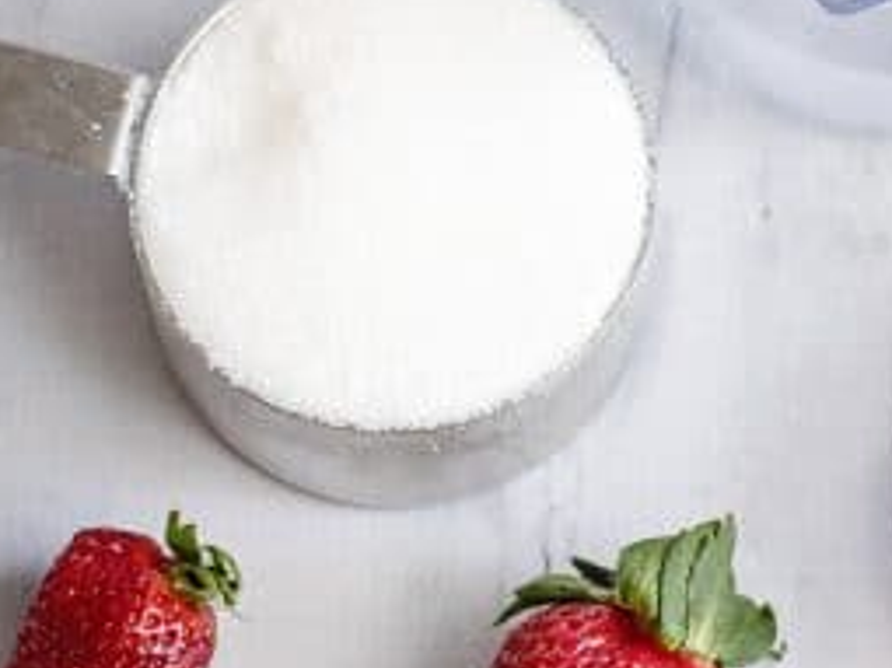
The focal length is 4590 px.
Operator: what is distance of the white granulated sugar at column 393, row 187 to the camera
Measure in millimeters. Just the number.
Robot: 702
